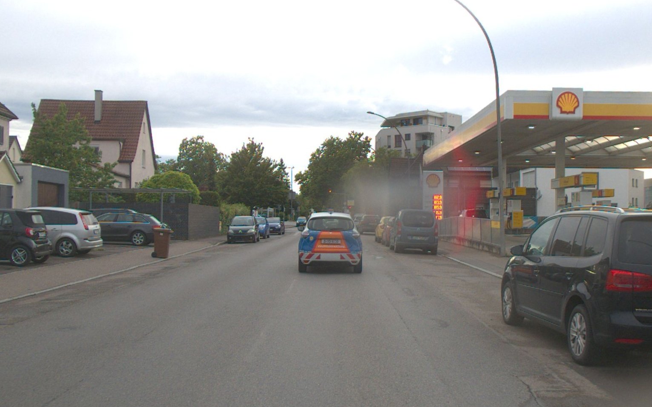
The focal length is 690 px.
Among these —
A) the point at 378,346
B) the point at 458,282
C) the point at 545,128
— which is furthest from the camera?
the point at 545,128

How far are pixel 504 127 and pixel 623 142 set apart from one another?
13.8 meters

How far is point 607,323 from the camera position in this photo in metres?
6.84

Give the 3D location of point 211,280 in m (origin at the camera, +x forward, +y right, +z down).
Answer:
(16.53, -2.75, 1.77)

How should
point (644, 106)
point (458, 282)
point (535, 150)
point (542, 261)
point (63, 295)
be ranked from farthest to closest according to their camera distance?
point (535, 150) > point (644, 106) > point (458, 282) > point (63, 295) > point (542, 261)

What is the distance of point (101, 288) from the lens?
15.2 metres

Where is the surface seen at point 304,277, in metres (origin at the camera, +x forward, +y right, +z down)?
(16.88, -0.53, 1.75)

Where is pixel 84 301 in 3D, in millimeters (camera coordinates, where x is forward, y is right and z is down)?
(12907, -4508, 1749)

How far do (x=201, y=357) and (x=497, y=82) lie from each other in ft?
68.7

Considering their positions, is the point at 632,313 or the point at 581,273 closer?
the point at 632,313

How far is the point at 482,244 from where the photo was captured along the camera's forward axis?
30334 mm

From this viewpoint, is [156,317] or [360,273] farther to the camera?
[360,273]

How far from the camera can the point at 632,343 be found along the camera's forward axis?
660 centimetres

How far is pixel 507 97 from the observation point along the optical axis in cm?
2693

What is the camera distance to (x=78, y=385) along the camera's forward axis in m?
6.44

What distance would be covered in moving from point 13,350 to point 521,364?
5906mm

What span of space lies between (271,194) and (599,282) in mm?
65889

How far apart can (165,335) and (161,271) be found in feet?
37.0

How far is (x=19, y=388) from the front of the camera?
21.2 feet

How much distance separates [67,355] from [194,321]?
243 centimetres

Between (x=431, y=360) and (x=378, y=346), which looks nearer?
(x=431, y=360)

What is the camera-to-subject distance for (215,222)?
46.6 metres

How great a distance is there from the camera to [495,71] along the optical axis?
85.4 feet
